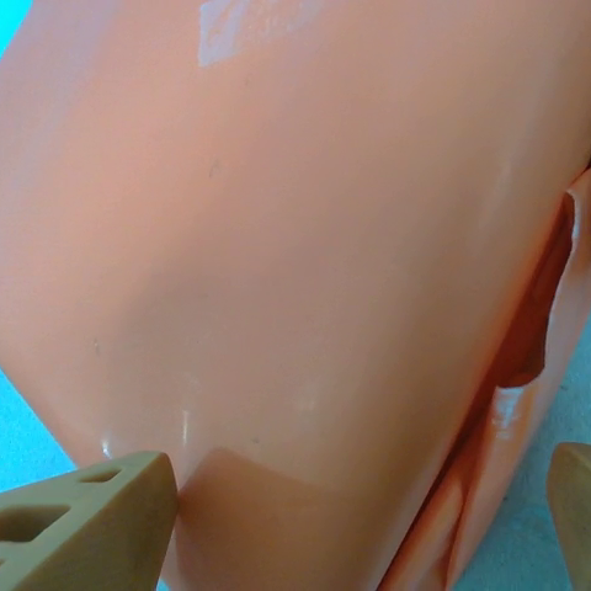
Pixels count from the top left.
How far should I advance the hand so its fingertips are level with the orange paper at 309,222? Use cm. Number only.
1.7
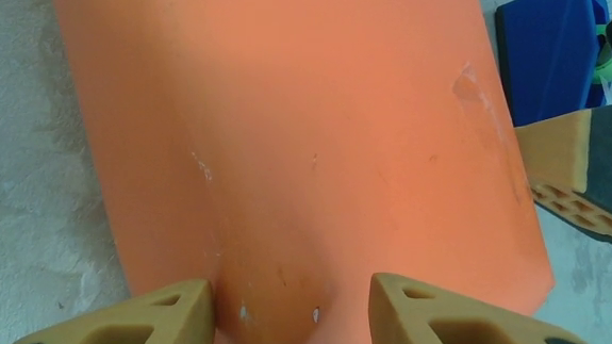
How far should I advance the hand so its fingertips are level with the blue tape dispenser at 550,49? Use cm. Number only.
25.3
